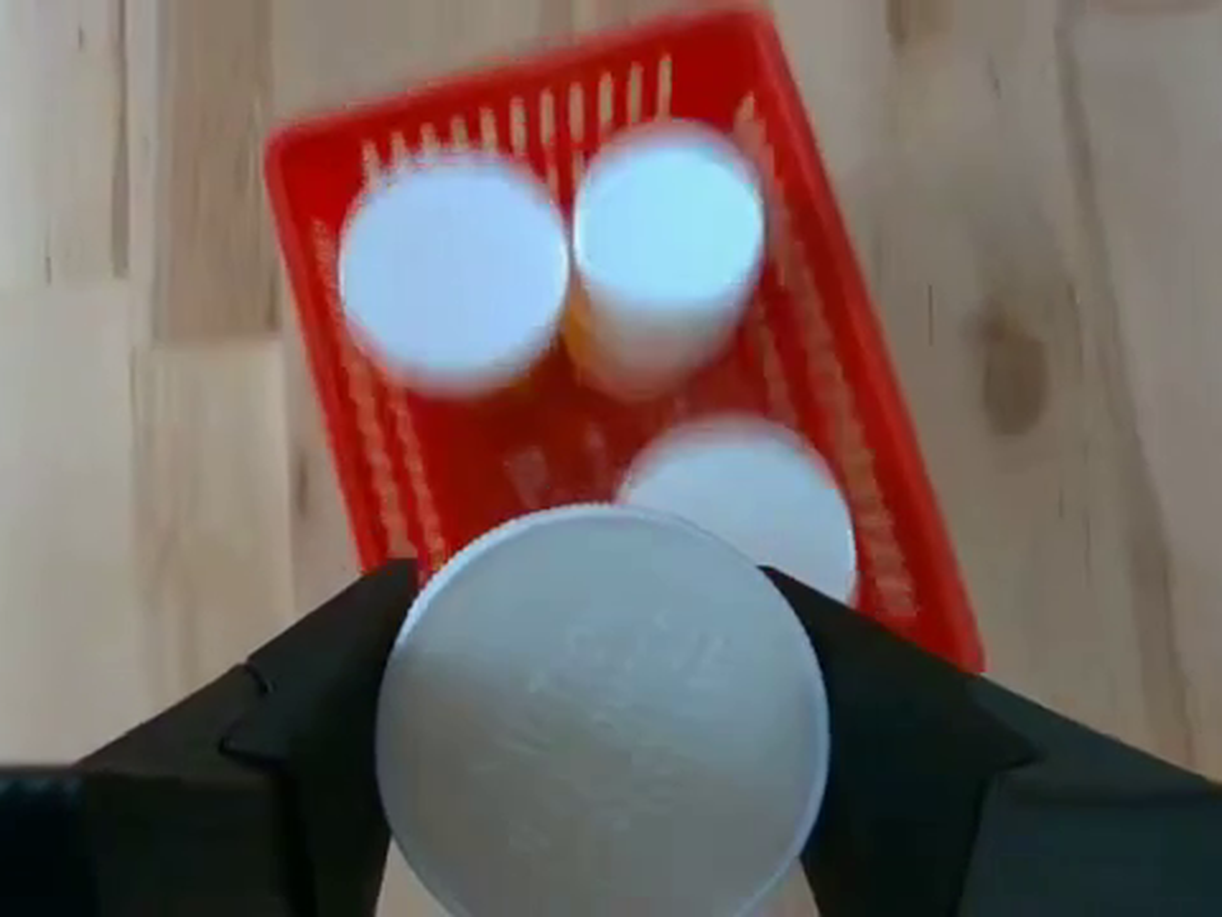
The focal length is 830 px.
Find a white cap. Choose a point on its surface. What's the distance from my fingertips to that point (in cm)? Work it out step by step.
Where the fingertips would meet: pixel (590, 610), depth ≈ 11.0 cm
White cap: pixel (599, 701), depth ≈ 7.7 cm
Ahead = object depth - fingertip depth = 7.7 - 11.0 = -3.3 cm
Right of the fingertips ≈ -0.2 cm
Down from the fingertips ≈ 0.3 cm
Distance = √(ahead² + right² + down²) = √((-3.3)² + (-0.2)² + 0.3²) = 3.3 cm
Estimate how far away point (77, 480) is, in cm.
23.1
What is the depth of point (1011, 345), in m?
0.22
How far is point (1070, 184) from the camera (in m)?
0.22
